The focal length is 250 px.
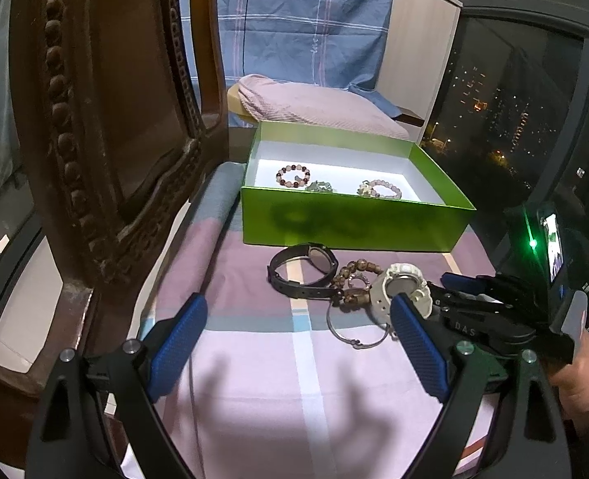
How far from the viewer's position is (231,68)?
2.518 feet

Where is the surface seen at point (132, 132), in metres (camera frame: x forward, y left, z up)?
(0.129, 0.106, 0.068)

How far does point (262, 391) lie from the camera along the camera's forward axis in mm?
163

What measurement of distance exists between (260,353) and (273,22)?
1.062m

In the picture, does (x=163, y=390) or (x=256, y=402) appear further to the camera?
(x=256, y=402)

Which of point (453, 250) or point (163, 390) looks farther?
point (453, 250)

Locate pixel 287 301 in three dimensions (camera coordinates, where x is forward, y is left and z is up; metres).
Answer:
(0.226, 0.006, -0.056)

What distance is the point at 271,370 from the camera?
17.6cm

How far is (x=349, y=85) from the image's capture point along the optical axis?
2.934ft

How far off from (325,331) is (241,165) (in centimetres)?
25.4

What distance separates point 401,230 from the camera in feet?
0.869

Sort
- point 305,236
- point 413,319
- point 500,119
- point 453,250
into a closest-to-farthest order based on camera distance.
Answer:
point 413,319
point 305,236
point 453,250
point 500,119

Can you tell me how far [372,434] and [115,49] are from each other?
31.0 centimetres

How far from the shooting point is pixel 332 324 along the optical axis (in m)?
0.214

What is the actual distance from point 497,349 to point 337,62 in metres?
1.072

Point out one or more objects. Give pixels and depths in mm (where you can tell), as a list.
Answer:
- striped cloth (256,377): 170 mm
- white watch (400,290)
- thin wire bangle (355,331)
- brown bead bracelet (355,281)
- black watch (301,269): 256 mm

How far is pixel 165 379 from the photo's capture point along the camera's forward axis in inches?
2.71

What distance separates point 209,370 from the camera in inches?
6.60
